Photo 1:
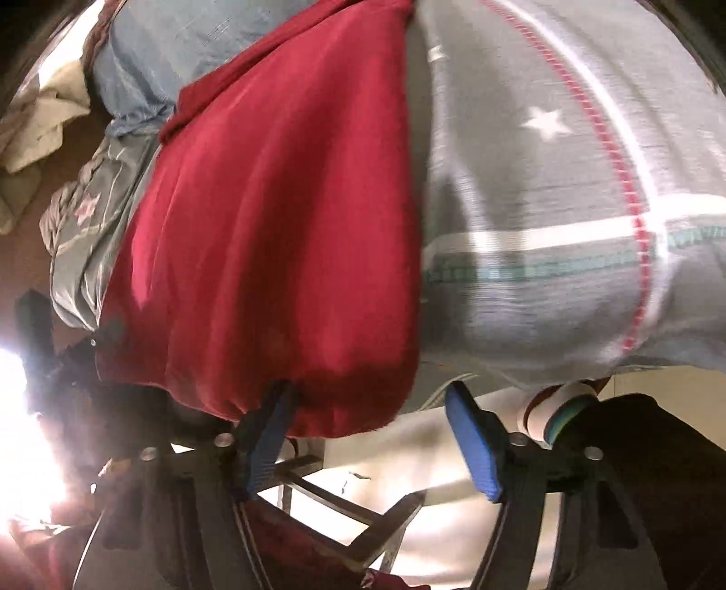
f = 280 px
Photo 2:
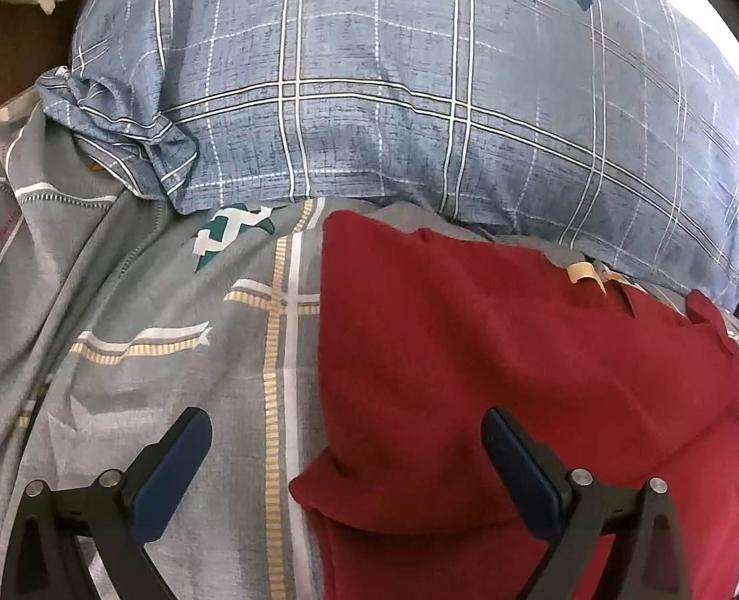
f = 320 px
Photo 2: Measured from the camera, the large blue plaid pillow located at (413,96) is 23 centimetres away.
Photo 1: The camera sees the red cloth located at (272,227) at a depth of 12 centimetres.
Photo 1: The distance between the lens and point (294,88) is 12 centimetres.
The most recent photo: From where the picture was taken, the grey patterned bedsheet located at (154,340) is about 16 centimetres away.
